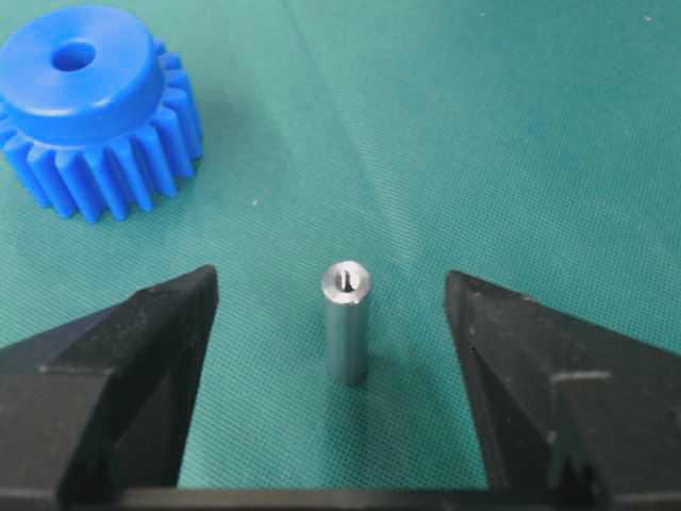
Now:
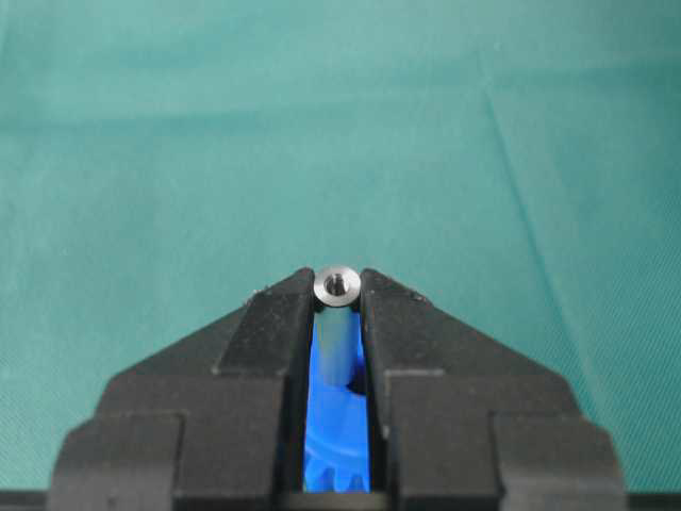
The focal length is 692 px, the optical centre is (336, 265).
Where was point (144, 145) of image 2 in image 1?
out of view
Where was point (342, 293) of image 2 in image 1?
moved
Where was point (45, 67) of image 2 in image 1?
out of view
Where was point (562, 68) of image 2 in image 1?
out of view
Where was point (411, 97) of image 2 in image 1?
out of view
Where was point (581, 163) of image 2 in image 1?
out of view
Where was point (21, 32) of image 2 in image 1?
out of view
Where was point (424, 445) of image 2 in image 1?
on the gripper
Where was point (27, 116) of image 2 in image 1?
out of view
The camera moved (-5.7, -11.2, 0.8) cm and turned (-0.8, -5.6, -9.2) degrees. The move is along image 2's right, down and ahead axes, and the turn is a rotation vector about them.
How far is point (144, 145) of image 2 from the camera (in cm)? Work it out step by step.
Match in image 1: out of view, so can't triangulate
Depth by eye: about 31.9 cm
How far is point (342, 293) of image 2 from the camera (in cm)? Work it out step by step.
Match in image 1: it moved, so can't triangulate
Depth by eye: about 14.9 cm
